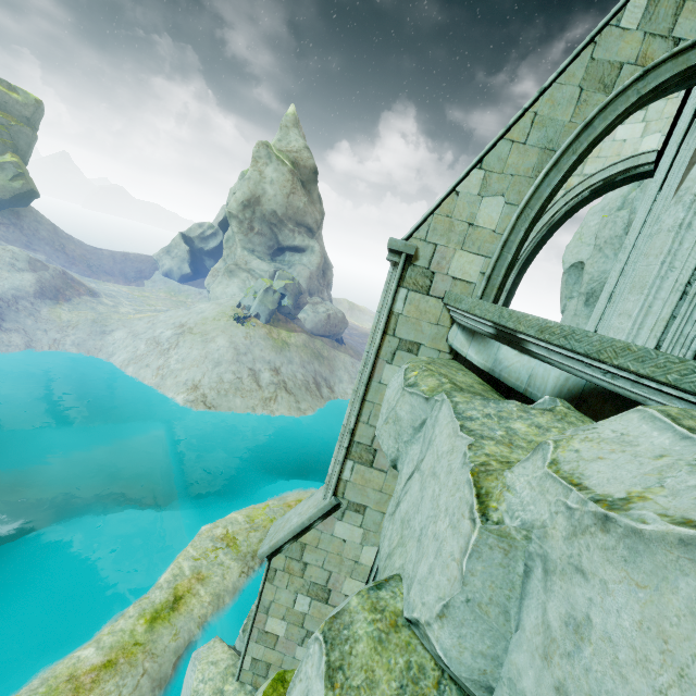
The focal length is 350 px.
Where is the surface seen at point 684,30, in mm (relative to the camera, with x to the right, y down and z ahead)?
(4439, -4181, 4590)

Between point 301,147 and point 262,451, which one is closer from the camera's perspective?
point 262,451

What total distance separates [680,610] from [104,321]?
44792 millimetres

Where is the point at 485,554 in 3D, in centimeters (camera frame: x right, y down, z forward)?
(70, 105, 178)

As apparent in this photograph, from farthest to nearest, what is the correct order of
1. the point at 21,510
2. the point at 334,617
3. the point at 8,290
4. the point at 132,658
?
the point at 8,290 → the point at 21,510 → the point at 132,658 → the point at 334,617

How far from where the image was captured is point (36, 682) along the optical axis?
36.1ft

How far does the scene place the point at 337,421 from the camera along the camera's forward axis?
36562 mm

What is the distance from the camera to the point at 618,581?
120 centimetres

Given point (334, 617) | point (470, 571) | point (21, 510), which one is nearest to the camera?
point (470, 571)

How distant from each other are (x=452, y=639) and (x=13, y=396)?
36807 mm

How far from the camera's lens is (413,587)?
2.22 m

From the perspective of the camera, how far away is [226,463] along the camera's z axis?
91.0ft

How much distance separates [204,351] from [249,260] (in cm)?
1643

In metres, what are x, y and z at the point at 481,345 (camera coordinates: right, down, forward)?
(1.73, -0.04, 4.52)

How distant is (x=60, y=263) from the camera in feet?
163

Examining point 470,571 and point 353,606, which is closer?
point 470,571

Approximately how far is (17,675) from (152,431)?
57.5ft

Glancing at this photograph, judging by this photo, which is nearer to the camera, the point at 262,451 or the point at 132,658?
the point at 132,658

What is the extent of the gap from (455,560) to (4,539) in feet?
95.4

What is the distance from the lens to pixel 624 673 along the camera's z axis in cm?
112

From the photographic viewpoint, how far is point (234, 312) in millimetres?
37938

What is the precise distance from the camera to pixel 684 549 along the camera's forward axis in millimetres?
1027

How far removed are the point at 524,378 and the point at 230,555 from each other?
18.0m
